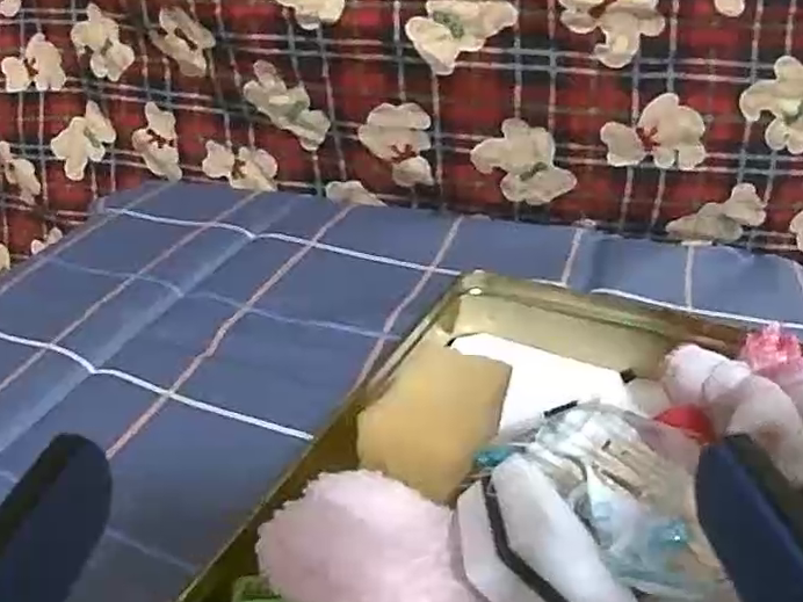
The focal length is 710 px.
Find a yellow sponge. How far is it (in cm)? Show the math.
Position in the image: (422, 432)
Edges: (385, 391), (489, 441)
Size in pixels = sqrt((489 - 385)^2 + (441 - 391)^2) = 115 px
True size: about 4.3 cm
Depth = focal length * true size / size in pixels = 710 * 4.3 / 115 = 26.5 cm
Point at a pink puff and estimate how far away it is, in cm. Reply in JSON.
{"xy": [359, 548], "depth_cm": 19.0}
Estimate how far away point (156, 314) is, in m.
0.42
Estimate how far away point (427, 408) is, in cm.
25.8
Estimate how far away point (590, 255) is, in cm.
50.0
